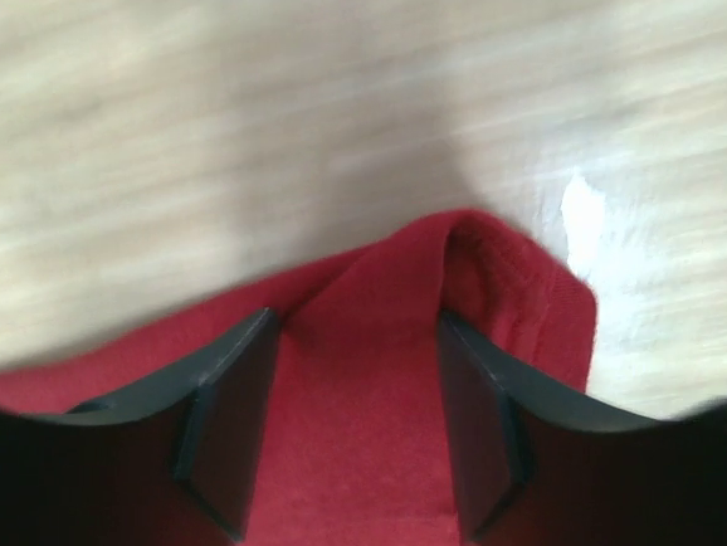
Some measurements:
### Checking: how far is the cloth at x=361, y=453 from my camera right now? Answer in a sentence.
It's about 17.1 centimetres away.

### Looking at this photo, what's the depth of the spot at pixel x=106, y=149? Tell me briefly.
Roughly 15.4 centimetres from the viewpoint.

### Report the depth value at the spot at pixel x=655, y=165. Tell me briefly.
13.7 centimetres, roughly.

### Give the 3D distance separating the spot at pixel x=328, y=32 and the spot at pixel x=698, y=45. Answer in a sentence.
I'd say 9.8 centimetres.

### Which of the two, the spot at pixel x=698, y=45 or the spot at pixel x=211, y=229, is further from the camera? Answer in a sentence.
The spot at pixel x=211, y=229 sits farther back.

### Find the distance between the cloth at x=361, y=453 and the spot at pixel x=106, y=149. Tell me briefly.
About 13.1 centimetres, straight-line.

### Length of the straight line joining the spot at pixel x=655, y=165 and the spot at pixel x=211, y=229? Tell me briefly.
13.4 centimetres or so.

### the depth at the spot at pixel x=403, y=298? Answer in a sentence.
I'd say 14.5 centimetres.

